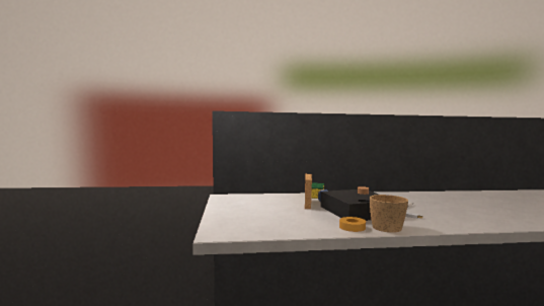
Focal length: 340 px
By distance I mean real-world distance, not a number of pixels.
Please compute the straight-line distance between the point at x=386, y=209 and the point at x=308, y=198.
Approximately 28.4 cm
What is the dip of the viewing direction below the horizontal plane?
Approximately 5°
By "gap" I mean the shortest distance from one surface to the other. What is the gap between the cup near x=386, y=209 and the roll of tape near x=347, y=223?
Approximately 1.6 cm
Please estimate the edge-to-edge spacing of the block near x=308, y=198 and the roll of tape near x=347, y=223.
Approximately 16.9 cm
